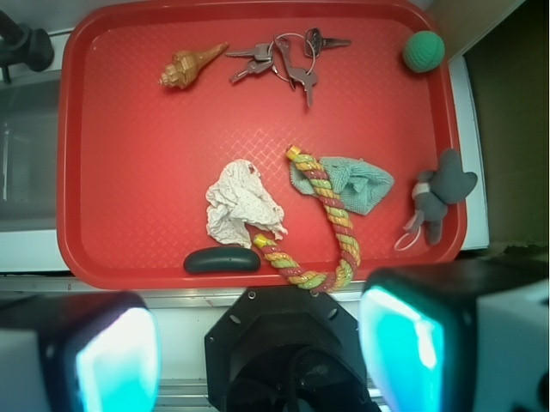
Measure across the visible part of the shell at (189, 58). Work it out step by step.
Physical size ≈ 2.6 cm
Endpoints: (181, 50), (201, 70)
Apparent size = √((201 − 181)² + (70 − 50)²) = 28 px
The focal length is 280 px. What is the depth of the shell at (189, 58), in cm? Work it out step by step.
Depth = focal length × physical size / apparent size = 280 × 2.6 / 28 = 26.0 cm
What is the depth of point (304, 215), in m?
0.286
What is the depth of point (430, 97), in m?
0.300
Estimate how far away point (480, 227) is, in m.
0.296
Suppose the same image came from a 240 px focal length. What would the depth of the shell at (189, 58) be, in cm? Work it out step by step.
Depth = focal length × physical size / apparent size = 240 × 2.6 / 28 = 22.3 cm
